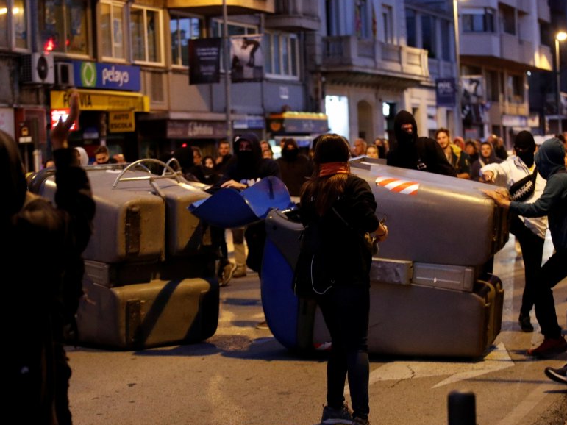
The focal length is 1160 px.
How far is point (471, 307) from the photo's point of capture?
8.03m

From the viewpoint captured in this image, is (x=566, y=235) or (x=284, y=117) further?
(x=284, y=117)

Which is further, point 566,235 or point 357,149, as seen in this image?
point 357,149

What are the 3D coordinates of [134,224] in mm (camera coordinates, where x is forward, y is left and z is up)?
(8795, 1120, -91)

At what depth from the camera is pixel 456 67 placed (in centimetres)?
4591

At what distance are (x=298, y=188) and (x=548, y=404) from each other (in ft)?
25.7

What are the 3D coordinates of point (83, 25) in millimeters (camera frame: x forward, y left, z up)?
(28309, 4848, 4538)

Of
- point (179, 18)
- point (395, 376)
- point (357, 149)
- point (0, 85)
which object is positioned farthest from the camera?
point (179, 18)

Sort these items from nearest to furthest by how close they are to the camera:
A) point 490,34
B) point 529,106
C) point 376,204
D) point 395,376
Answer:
1. point 376,204
2. point 395,376
3. point 490,34
4. point 529,106

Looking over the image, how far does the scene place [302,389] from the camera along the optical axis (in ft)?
25.0

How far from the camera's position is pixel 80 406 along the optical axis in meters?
7.26

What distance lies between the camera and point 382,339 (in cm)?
825

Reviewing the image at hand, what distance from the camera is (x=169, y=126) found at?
1208 inches

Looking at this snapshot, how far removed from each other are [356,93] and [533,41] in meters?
22.6

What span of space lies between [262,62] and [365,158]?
883 inches

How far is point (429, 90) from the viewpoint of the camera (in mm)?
48212

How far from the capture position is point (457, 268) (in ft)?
26.0

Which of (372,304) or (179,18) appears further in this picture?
(179,18)

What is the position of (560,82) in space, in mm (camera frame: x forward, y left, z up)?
(72233, -17270, 8109)

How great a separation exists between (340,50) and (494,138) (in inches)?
706

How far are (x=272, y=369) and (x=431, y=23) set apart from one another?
4235cm

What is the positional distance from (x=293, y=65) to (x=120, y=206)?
2936cm

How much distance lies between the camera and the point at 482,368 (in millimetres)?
8141
